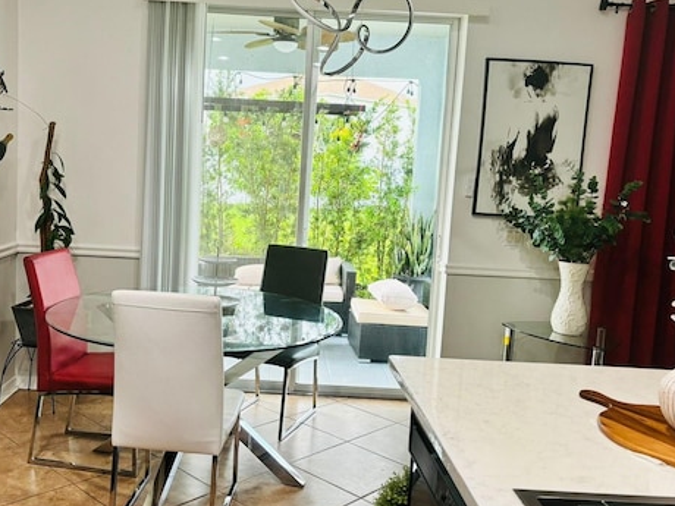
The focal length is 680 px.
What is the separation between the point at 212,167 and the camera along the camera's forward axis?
4.09 metres

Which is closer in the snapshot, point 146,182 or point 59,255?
point 59,255

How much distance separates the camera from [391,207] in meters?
4.26

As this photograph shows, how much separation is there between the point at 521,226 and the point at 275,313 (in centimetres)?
162

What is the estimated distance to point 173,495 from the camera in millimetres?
2858

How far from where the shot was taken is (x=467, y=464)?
49.9 inches

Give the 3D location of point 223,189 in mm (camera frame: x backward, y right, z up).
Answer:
(-4118, -701, 389)

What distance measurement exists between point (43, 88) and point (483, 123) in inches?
102

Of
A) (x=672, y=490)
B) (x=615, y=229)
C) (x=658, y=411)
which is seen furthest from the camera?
(x=615, y=229)

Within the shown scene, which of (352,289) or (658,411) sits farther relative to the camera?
(352,289)

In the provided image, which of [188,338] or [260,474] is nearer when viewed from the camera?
[188,338]

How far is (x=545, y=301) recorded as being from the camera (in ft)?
13.9

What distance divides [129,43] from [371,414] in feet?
8.50

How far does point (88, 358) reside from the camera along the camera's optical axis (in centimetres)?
302

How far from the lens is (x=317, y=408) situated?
13.3 feet

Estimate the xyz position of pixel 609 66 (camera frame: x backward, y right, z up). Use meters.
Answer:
(-4.06, 1.59, 1.09)

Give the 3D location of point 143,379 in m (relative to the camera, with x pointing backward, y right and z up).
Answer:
(-2.33, -0.68, -0.44)

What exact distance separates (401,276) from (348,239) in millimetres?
414

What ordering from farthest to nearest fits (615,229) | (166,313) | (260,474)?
(615,229)
(260,474)
(166,313)

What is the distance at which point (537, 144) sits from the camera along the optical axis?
160 inches

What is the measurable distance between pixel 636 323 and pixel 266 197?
232cm

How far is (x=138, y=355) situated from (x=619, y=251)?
2.96 metres

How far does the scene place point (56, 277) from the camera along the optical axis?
3090 millimetres
